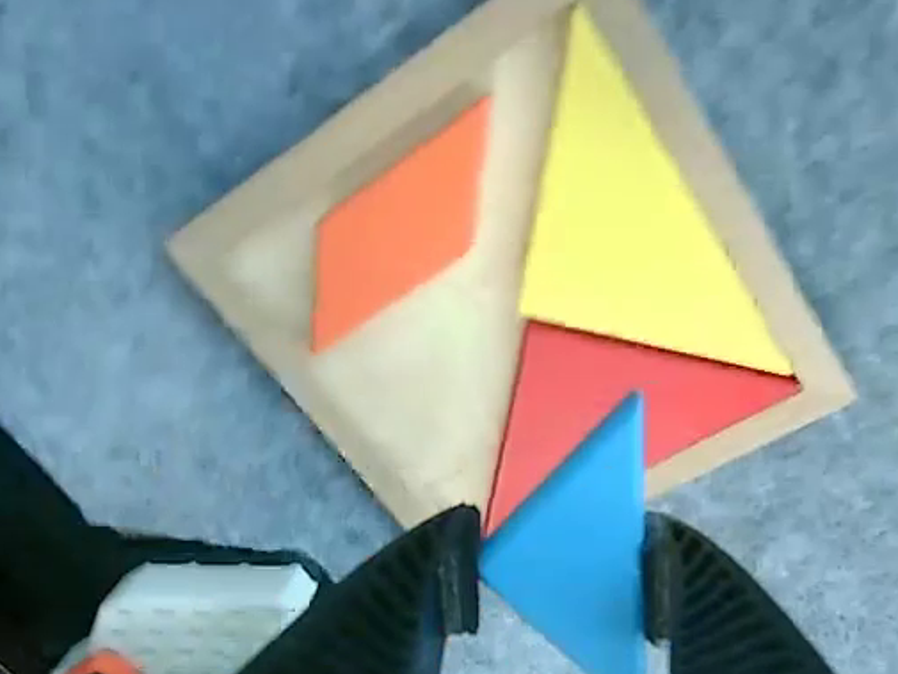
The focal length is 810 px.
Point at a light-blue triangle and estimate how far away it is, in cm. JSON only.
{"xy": [573, 571], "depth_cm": 11.9}
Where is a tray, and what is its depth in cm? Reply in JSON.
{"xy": [237, 251], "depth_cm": 20.3}
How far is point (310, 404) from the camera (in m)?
0.222
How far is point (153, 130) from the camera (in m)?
0.190
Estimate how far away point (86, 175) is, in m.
0.194
